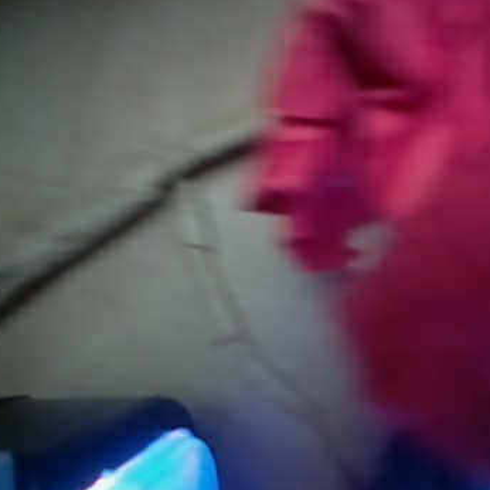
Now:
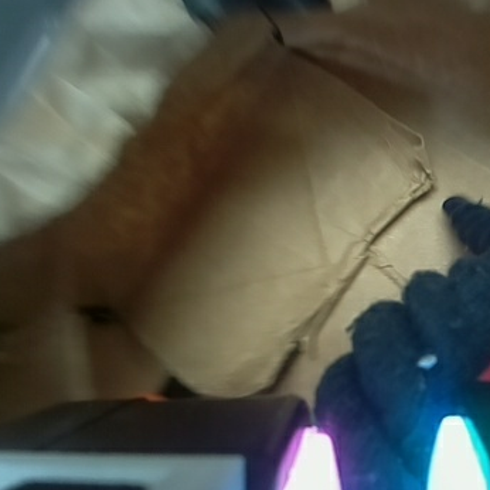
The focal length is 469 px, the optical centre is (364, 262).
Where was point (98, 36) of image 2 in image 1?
out of view
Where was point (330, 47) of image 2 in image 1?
out of view
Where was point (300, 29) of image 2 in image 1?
out of view
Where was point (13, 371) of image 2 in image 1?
out of view
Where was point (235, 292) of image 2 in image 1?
out of view
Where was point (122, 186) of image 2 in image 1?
out of view
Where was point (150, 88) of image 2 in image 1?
out of view
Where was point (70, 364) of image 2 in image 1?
out of view
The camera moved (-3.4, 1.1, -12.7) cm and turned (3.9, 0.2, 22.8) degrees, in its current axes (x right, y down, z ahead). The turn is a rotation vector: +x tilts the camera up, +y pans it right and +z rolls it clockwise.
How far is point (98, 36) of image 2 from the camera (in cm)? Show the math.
In image 1: out of view, so can't triangulate
Estimated depth ≈ 10.9 cm
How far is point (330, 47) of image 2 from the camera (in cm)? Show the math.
In image 1: out of view, so can't triangulate
Estimated depth ≈ 20.6 cm
